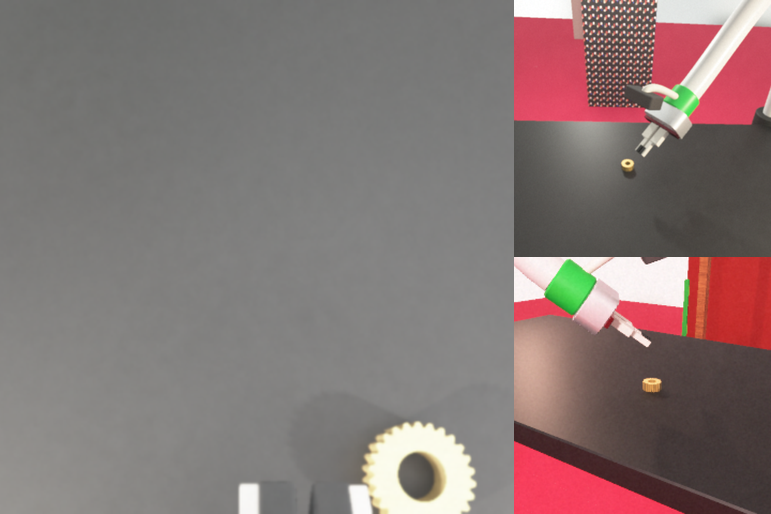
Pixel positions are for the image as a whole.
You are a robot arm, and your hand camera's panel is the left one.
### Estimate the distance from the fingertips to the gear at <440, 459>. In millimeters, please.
Around 63mm, I'd say.

